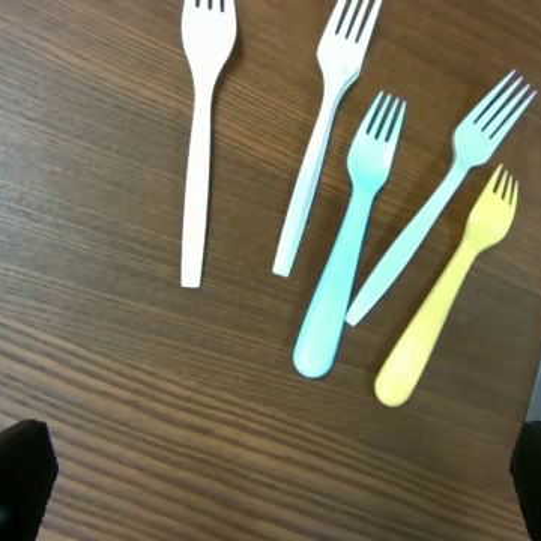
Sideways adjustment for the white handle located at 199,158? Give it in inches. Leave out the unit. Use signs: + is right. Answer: -1.8
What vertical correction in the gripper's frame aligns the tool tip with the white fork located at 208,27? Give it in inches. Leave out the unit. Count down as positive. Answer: -2.9
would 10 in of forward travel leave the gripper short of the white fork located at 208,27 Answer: no
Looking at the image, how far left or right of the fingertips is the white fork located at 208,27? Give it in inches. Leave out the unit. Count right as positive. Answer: -1.6
